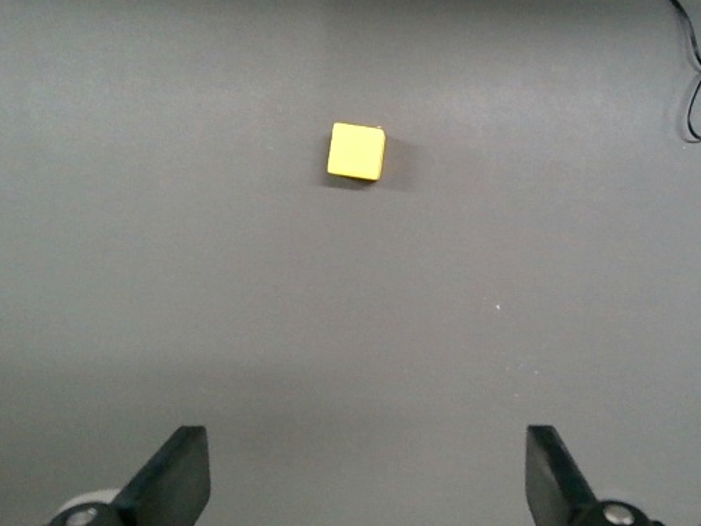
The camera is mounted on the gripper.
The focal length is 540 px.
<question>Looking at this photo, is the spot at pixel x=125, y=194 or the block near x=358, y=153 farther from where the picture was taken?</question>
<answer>The spot at pixel x=125, y=194.</answer>
